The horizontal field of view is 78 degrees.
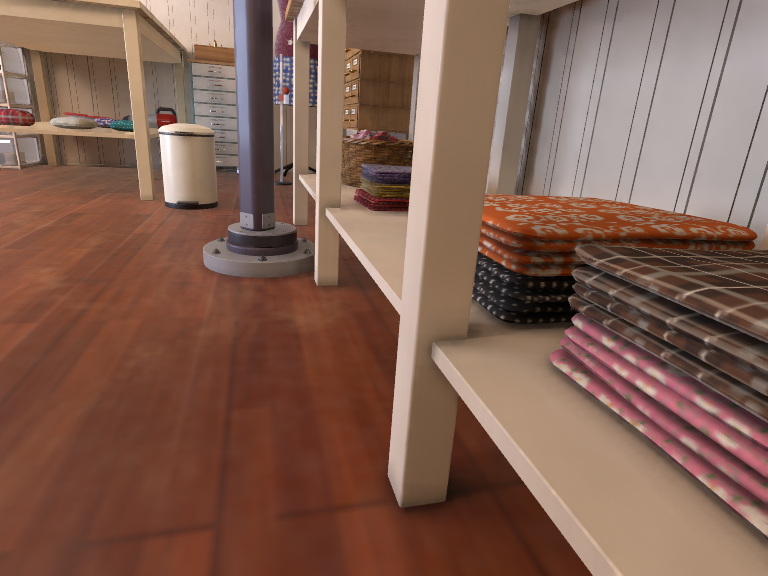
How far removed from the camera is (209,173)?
2.280m

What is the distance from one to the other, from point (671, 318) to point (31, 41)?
3.756 meters

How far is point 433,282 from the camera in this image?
477 millimetres

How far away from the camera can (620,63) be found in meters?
1.023

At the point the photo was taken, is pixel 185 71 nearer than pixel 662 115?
No

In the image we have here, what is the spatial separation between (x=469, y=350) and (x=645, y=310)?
0.582 ft

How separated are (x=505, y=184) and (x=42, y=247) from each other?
4.788ft

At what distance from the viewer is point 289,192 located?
3033 mm

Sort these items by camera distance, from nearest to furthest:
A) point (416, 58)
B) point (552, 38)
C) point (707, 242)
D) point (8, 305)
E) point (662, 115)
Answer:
point (707, 242), point (662, 115), point (8, 305), point (552, 38), point (416, 58)

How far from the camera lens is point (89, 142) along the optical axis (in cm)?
365.7

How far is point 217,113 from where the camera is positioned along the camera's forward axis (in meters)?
3.453

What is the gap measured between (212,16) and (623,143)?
359.9 centimetres

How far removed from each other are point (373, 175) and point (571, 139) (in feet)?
1.662

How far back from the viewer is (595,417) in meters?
0.381

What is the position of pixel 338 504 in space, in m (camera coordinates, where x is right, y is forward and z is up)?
(-0.054, 0.567, -0.259)

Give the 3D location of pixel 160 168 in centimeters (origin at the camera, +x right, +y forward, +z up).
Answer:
(-180.6, 382.6, 96.6)

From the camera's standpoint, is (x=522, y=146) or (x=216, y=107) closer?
(x=522, y=146)

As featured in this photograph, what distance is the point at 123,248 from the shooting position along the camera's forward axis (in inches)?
61.49

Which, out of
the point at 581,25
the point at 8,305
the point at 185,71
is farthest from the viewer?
the point at 185,71

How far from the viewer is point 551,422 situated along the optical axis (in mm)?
371

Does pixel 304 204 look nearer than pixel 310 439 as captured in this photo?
No

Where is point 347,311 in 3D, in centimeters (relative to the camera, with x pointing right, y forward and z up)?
(-8.9, 115.7, -5.7)

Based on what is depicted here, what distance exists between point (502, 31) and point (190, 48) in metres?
3.922
